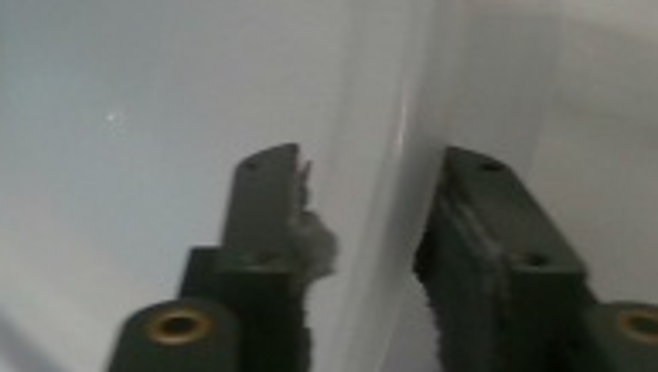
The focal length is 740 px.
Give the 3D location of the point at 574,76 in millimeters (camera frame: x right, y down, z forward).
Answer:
(67, -30, 203)

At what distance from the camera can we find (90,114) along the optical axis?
164 mm

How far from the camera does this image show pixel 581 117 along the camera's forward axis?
0.194 metres

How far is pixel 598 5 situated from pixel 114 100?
0.143 metres

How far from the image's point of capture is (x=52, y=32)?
0.164 metres

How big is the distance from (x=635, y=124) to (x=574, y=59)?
0.028 meters

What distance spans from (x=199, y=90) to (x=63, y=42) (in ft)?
0.157

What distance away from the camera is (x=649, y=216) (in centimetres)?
17.3

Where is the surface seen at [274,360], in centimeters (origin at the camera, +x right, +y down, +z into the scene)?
(-0.5, 1.7, 7.3)

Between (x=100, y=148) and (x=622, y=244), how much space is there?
0.120 m

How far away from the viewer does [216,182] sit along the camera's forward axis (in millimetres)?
138

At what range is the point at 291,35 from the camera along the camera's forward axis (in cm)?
10.8

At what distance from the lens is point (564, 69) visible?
0.674 feet

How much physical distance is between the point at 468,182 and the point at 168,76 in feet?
0.241

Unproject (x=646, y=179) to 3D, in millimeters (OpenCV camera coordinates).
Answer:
(75, -2, 179)

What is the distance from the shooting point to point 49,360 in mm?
203

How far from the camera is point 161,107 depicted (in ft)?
0.482
